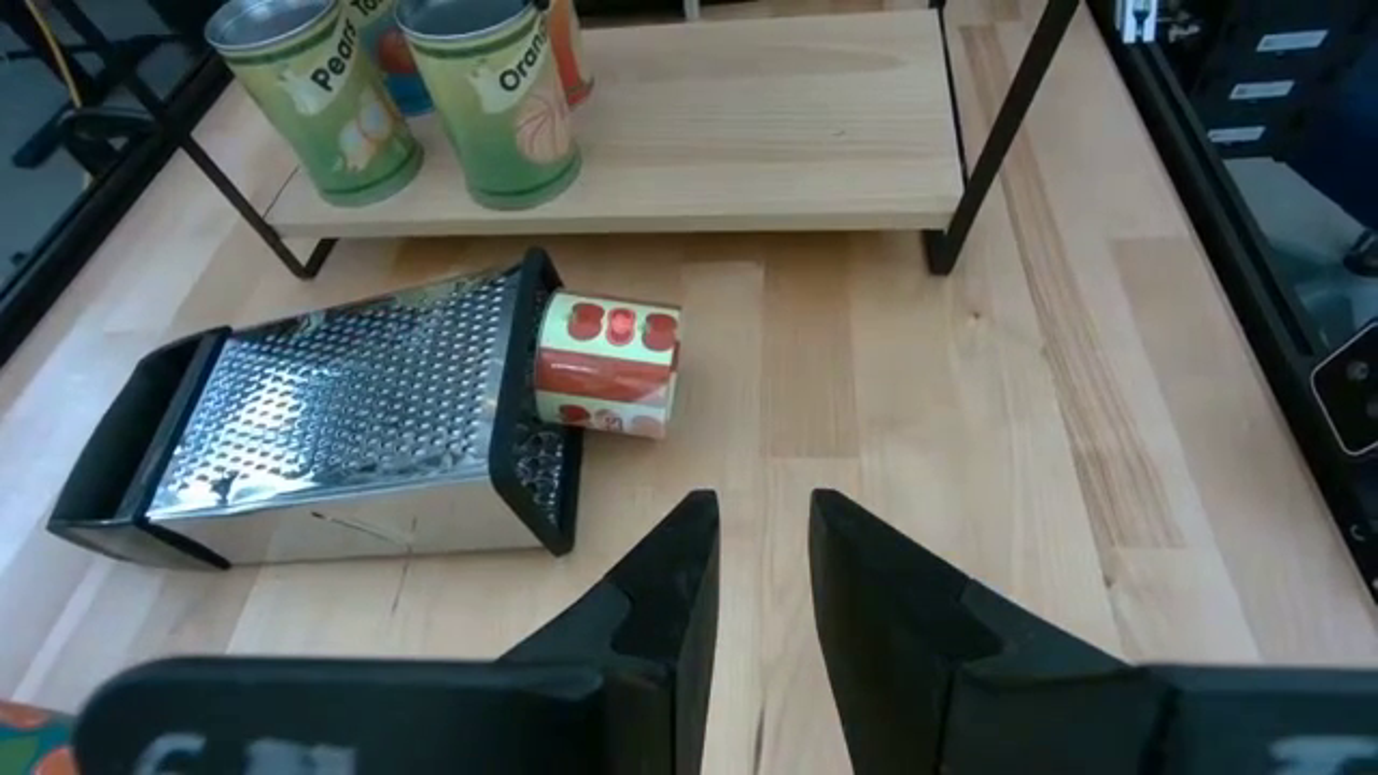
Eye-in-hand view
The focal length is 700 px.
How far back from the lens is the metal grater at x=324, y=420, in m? about 0.294 metres
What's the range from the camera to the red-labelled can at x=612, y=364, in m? about 0.297 metres
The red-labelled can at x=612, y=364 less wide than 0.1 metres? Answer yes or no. yes
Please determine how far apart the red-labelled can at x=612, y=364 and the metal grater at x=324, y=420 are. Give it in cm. about 12.5 centimetres
